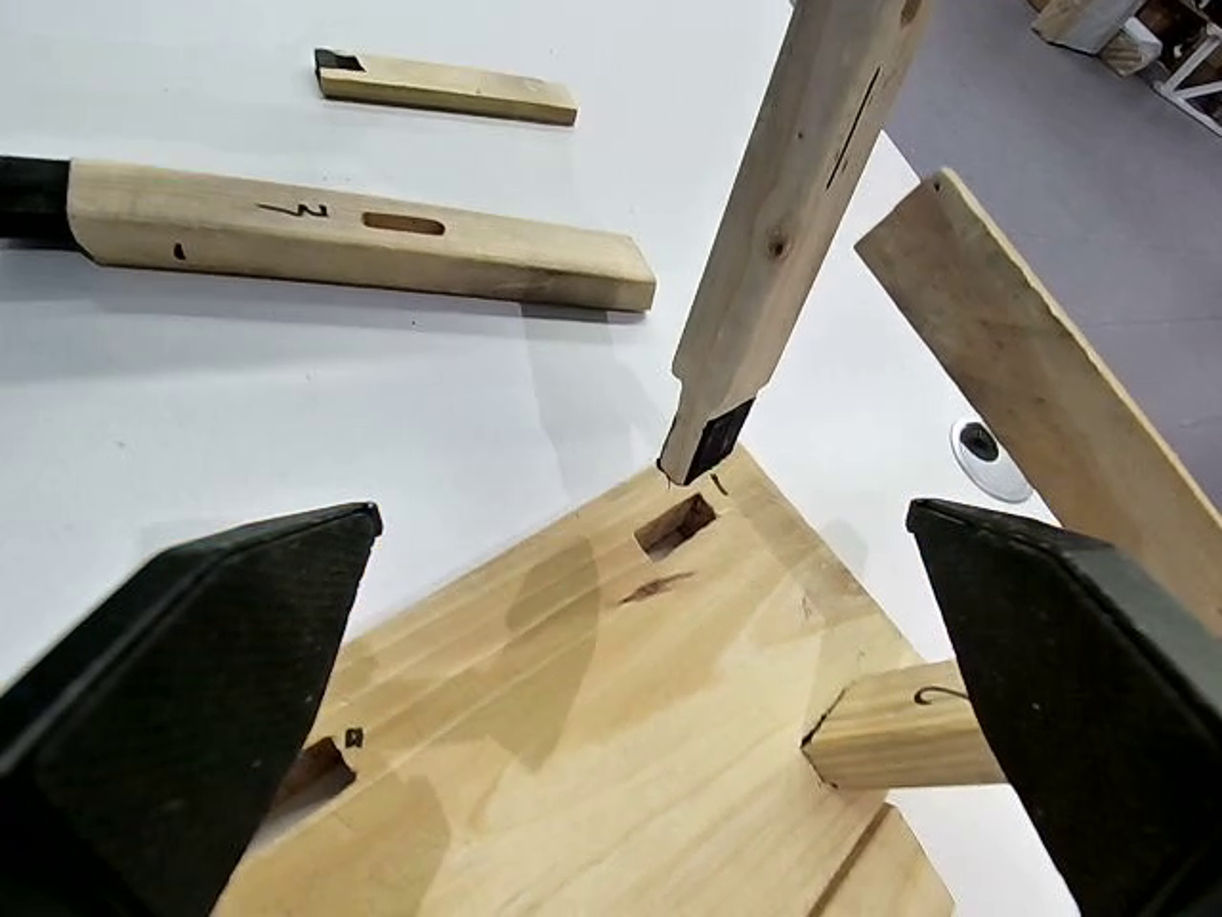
Along its longest axis, how long is the short crossbar?
(1) 3.3 centimeters
(2) 6.9 centimeters
(3) 14.4 centimeters
(4) 1.6 centimeters

3

